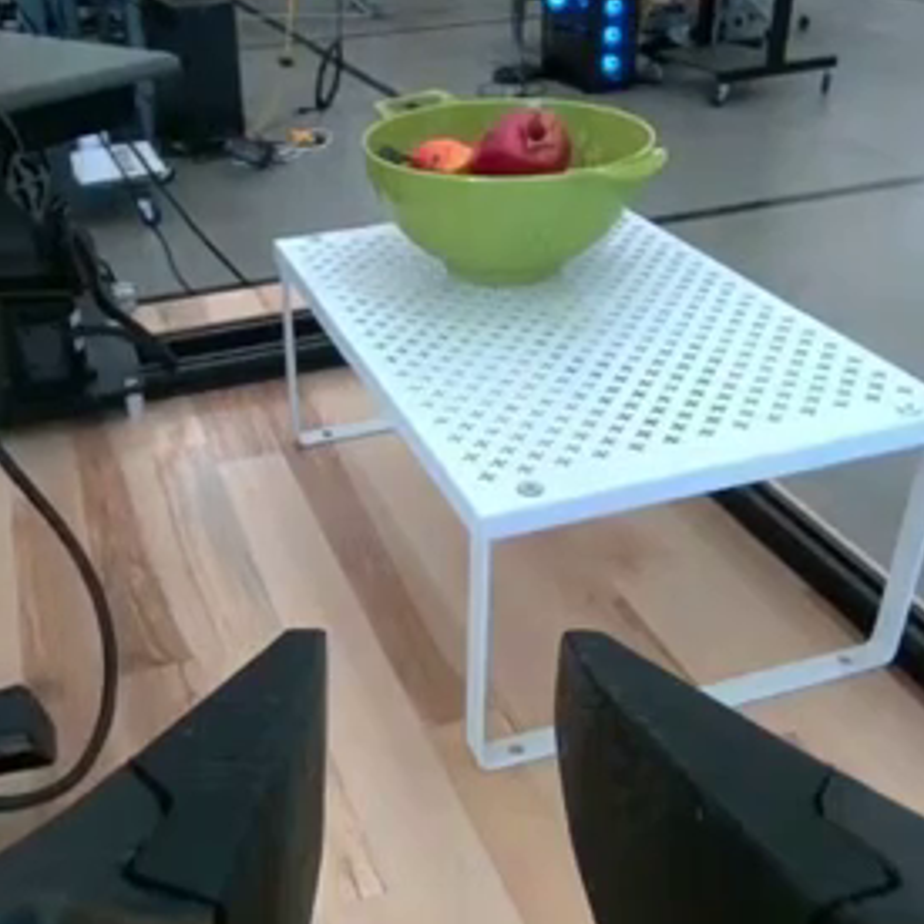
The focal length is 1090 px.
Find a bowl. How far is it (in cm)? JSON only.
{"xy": [498, 226], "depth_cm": 52.9}
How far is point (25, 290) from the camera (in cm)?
72.2
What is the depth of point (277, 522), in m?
0.646
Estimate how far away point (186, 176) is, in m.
3.890
